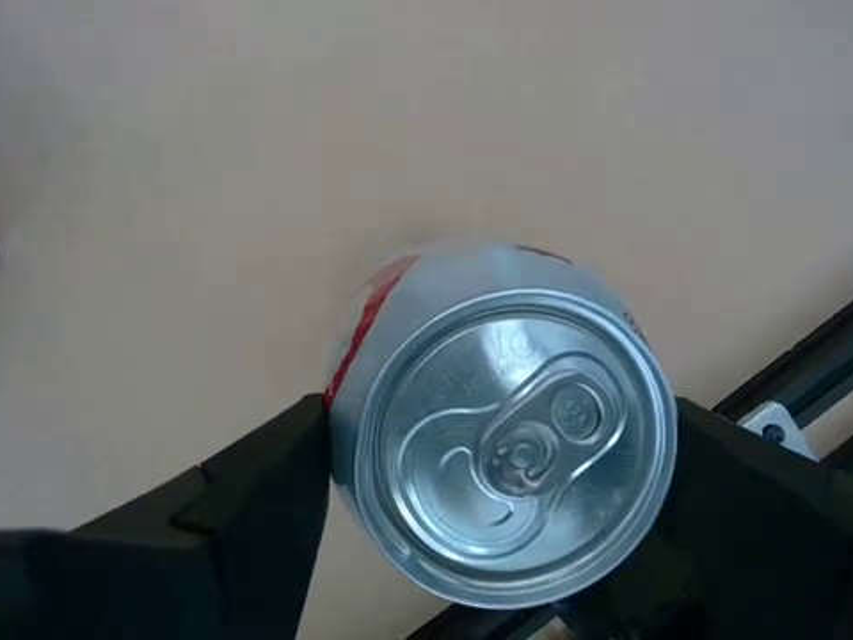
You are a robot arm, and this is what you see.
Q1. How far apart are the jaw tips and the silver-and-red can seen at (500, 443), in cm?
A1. 1.6 centimetres

